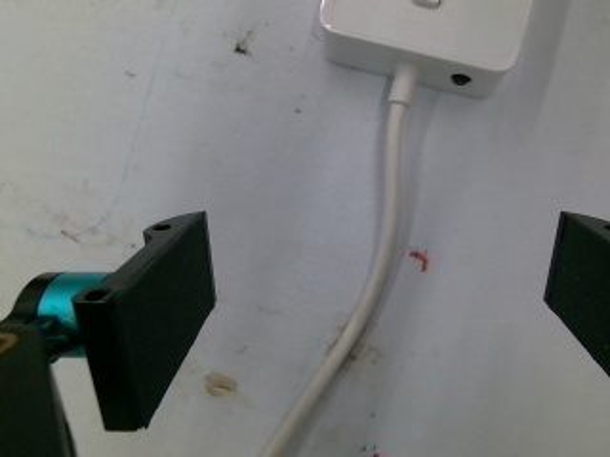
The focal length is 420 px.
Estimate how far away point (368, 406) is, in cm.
19.5
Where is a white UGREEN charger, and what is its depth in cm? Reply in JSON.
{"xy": [456, 37], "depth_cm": 17.1}
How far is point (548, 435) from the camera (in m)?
0.190
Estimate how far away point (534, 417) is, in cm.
19.1
